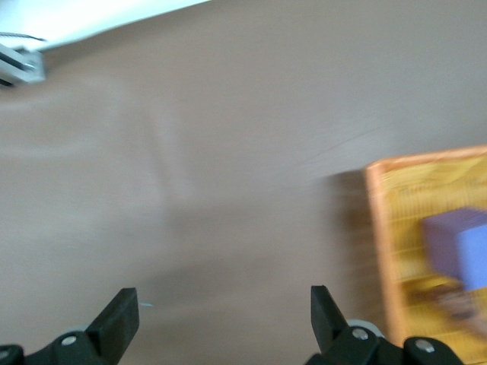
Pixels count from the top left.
Question: Up or down from the gripper's aim in the wrist cam: how far to the basket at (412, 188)?
Answer: 3.3 cm up

Question: What's the distance from the claw tips to the purple cube?
Answer: Around 25.3 cm

Question: How far is the basket from where the picture was taken?
Answer: Around 34.5 cm

